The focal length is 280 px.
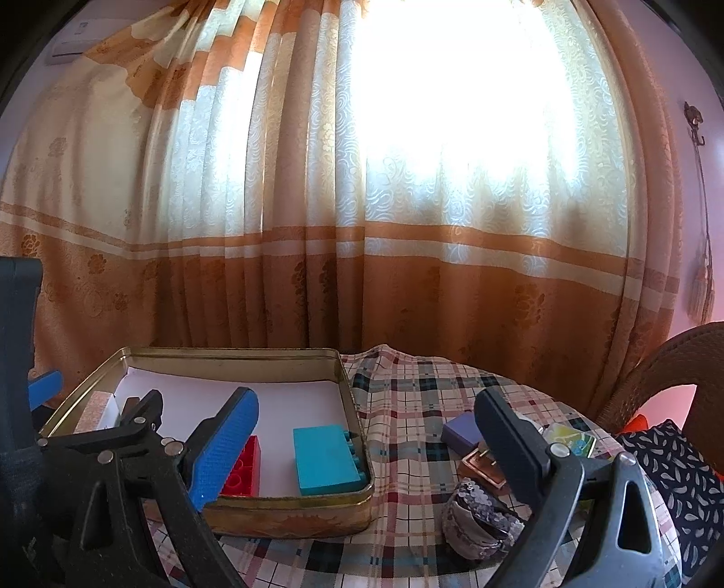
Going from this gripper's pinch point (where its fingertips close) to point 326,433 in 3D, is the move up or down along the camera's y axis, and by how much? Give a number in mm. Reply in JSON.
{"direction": "down", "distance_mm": 54}

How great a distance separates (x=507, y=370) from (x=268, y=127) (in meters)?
0.814

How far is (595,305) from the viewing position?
0.371m

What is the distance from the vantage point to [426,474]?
0.643 ft

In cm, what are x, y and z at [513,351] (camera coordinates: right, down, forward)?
(26.4, 7.1, 44.1)

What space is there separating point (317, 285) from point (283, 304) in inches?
3.75

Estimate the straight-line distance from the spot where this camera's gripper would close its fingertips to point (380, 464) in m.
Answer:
0.122

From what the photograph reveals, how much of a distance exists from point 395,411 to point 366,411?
1.20 inches

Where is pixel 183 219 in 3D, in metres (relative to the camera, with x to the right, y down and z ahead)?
(-0.703, -0.359, 0.865)

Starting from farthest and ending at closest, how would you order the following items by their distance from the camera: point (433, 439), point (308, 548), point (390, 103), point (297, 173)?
point (297, 173) > point (390, 103) > point (433, 439) > point (308, 548)

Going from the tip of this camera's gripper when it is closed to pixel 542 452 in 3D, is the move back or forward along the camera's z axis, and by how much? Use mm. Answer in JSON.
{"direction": "back", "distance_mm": 66}

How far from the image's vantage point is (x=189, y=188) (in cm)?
82.2

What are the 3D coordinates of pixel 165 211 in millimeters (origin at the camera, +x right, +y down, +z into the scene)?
(-864, -436, 915)

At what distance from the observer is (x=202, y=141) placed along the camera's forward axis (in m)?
0.757

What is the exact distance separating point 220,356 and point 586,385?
0.591 meters

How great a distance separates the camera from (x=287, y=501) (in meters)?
0.120

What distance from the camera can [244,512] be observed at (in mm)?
118

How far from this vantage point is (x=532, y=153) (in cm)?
34.5

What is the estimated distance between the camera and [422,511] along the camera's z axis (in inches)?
6.30

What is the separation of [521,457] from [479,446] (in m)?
0.152

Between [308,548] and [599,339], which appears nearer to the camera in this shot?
[308,548]

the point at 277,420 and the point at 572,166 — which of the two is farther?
the point at 572,166

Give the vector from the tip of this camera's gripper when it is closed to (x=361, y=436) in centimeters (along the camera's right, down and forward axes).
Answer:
(-0.4, 5.1, 5.3)

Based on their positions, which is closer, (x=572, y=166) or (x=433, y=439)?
(x=433, y=439)

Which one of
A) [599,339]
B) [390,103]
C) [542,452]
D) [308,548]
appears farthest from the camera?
[390,103]

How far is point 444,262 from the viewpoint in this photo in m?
0.466

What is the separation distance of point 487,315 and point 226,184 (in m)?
0.786
